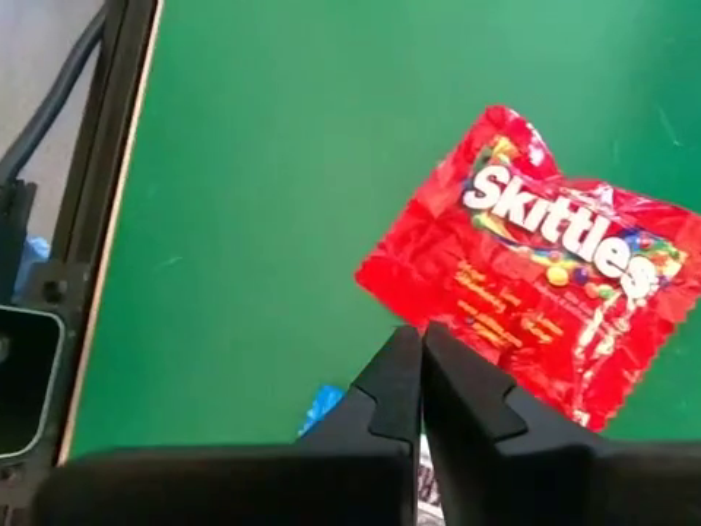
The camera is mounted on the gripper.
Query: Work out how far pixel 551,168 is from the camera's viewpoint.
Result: About 144 millimetres from the camera.
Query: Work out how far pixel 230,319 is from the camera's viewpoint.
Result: About 158 millimetres from the camera.
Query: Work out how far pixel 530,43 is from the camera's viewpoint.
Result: About 158 millimetres from the camera.
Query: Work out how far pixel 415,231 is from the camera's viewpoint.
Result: About 147 millimetres from the camera.
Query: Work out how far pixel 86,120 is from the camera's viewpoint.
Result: About 190 millimetres from the camera.
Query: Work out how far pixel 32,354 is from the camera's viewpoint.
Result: About 149 millimetres from the camera.
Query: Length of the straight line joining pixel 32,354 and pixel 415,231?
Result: That's roughly 122 millimetres.
